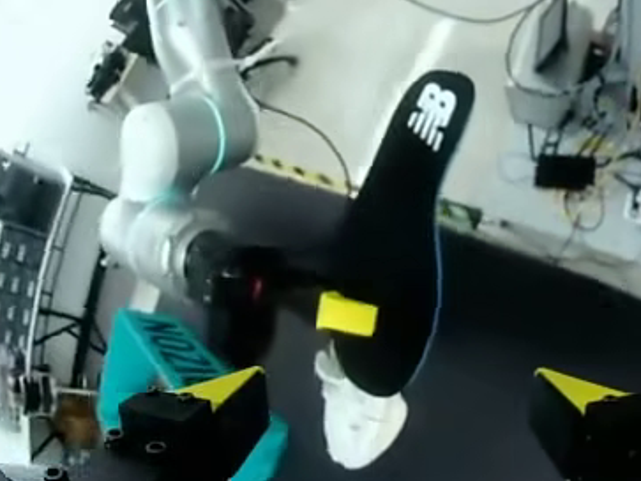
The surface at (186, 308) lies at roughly 0.80 meters from the camera.
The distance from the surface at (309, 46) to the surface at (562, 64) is 1.65 meters.
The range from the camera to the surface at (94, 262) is 2.80 meters.
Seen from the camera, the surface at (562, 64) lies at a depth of 0.85 meters.
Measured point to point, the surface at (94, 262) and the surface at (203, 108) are 3.04 meters apart.
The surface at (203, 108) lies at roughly 0.40 meters from the camera.
